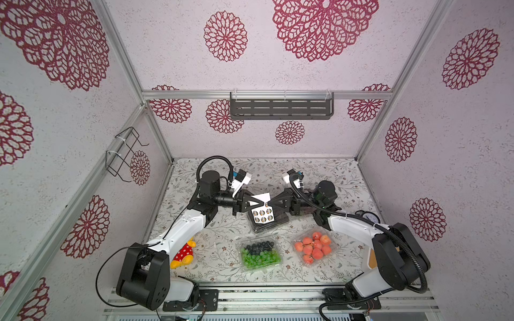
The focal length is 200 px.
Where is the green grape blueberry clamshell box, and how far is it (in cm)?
(255, 254), 83.0 cm
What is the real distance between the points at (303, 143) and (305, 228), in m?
0.522
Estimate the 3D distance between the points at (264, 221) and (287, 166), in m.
0.554
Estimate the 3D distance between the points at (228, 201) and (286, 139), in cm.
65.8
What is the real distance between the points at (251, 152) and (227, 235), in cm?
54.8
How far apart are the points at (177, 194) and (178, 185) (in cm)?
6.3
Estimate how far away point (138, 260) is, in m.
0.462
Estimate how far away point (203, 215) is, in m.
0.591
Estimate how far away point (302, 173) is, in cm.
68.0
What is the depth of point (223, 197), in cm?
67.2
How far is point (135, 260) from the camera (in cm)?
42.8
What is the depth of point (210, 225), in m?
0.957
